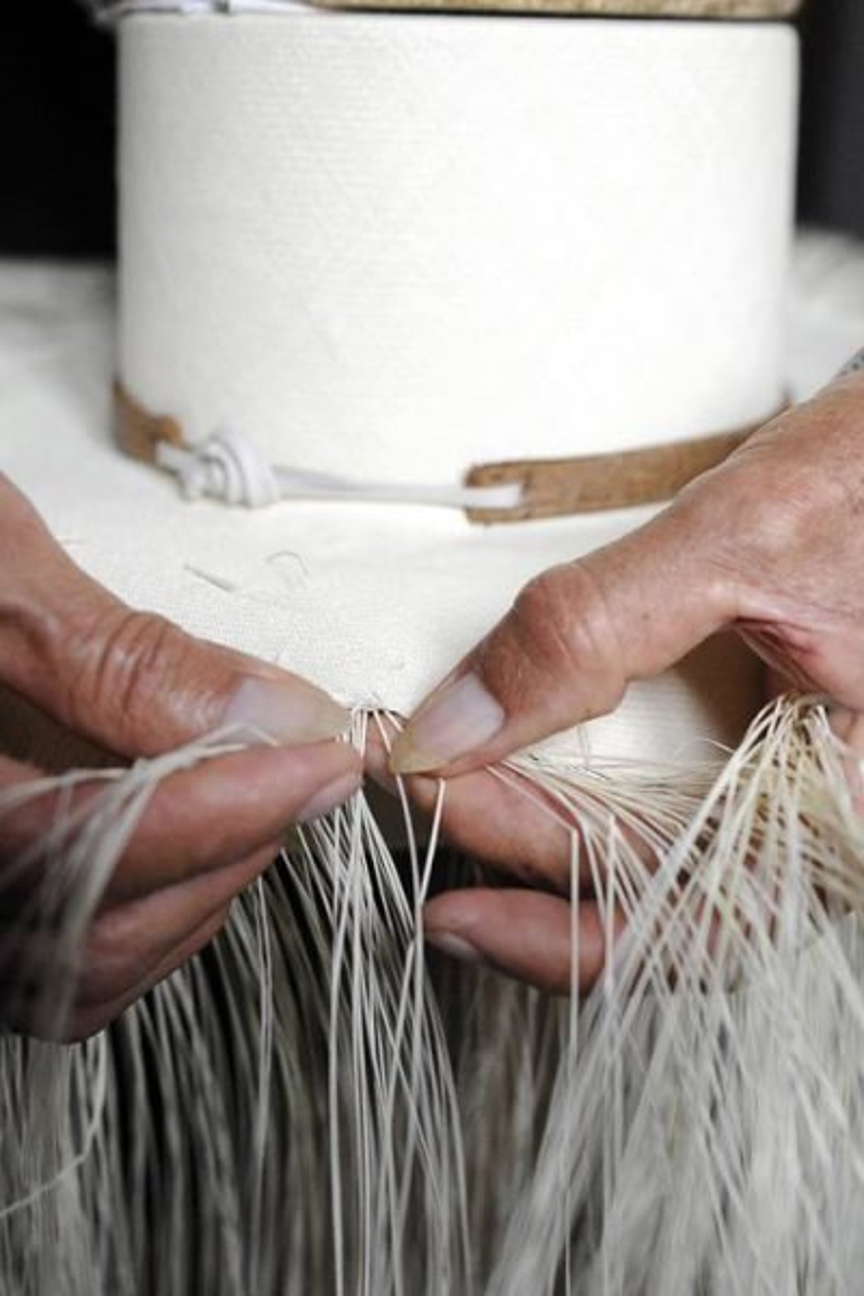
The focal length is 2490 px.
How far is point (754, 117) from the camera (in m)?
0.648
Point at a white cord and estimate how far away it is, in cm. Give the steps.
Location: (273, 484)
Edge pixels: (156, 459), (519, 502)
Size in pixels = sqrt((519 - 156)^2 + (502 - 459)^2) = 366 px
True size: about 9.5 cm
Distance = focal length * true size / size in pixels = 2490 * 9.5 / 366 = 64.6 cm
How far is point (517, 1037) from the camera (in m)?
0.709
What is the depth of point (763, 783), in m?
0.555
